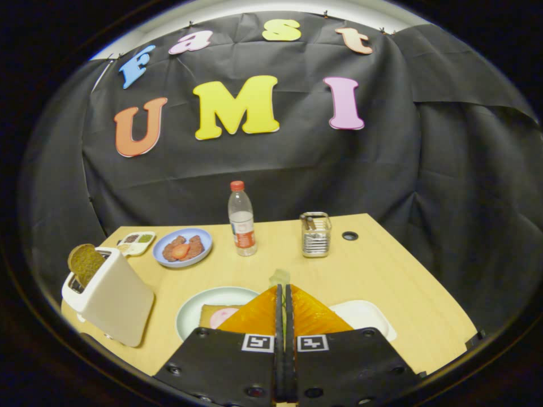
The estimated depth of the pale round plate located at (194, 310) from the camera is 27.9 centimeters.
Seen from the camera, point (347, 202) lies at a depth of 82.2 centimeters.
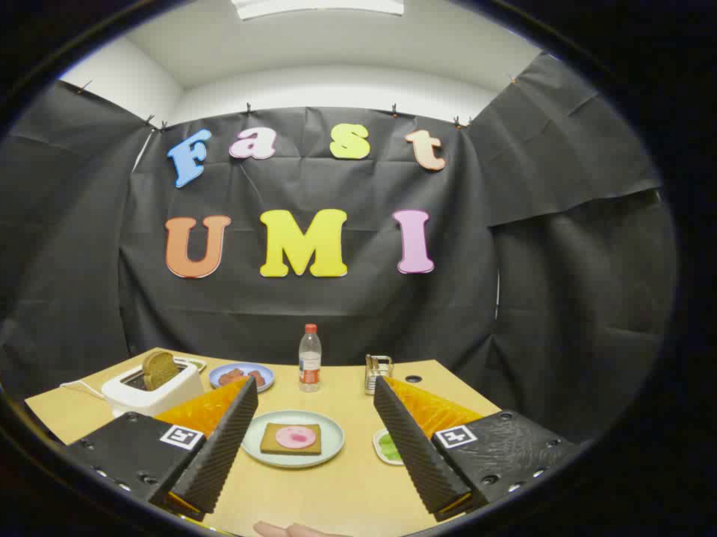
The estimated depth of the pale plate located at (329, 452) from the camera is 30.8 centimeters.
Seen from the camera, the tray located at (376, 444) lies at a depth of 34.4 centimeters.
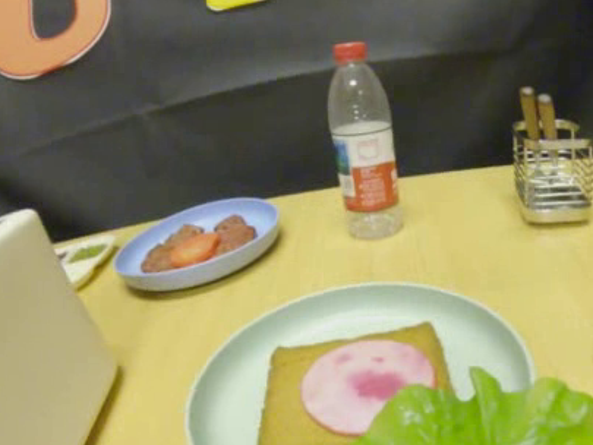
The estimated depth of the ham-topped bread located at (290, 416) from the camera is 23.1 centimeters.
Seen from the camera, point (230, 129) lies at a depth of 78.4 centimeters.
